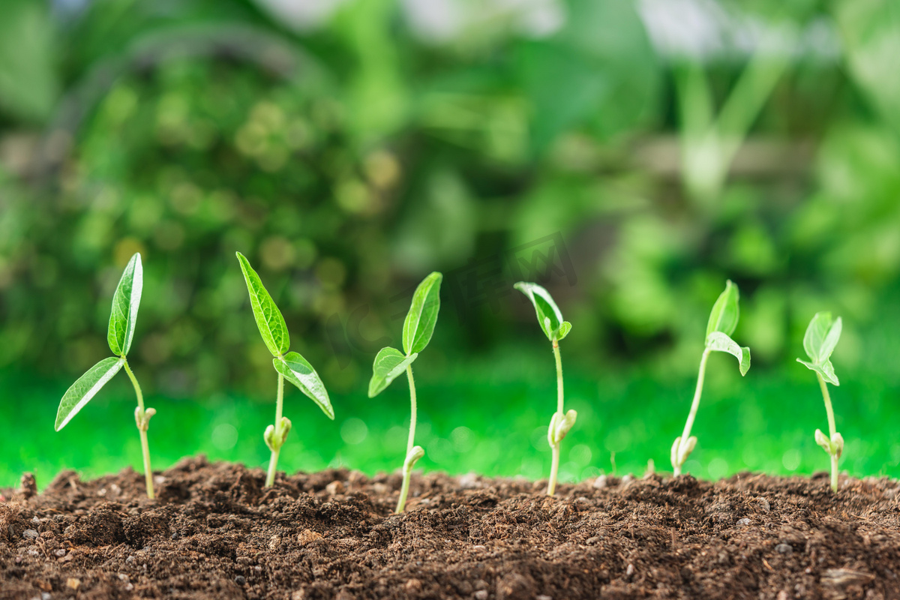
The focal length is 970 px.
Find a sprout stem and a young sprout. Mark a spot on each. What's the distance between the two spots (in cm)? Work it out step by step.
Sprout stem: at (558, 409), depth ≈ 40.1 cm
Young sprout: at (115, 364), depth ≈ 39.5 cm
Difference in the image plane ≈ 18.2 cm
Depth difference = 40.1 - 39.5 = 0.6 cm
Distance = sqrt(difference in the image plane^2 + depth difference^2) = sqrt(18.2^2 + 0.6^2) = 18.2 cm
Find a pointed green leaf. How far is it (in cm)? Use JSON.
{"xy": [265, 311], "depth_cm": 39.1}
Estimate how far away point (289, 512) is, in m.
0.409
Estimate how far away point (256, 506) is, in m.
0.421
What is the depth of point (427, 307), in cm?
40.2
